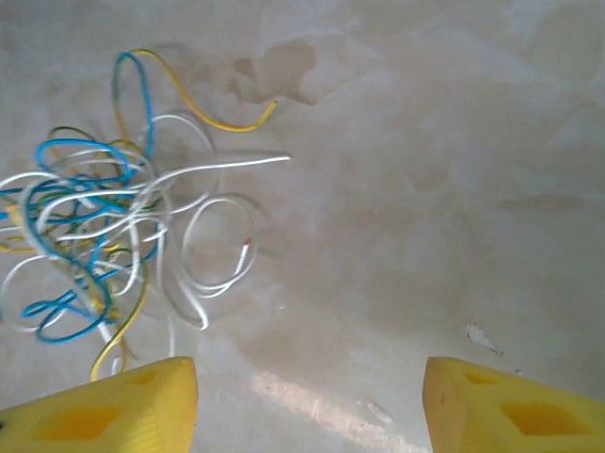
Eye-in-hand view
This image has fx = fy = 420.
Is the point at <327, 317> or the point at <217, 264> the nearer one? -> The point at <327, 317>
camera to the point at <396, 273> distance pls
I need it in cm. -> 14.7 cm
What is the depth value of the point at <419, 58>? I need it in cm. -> 14.8 cm
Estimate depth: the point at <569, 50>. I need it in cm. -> 12.8 cm
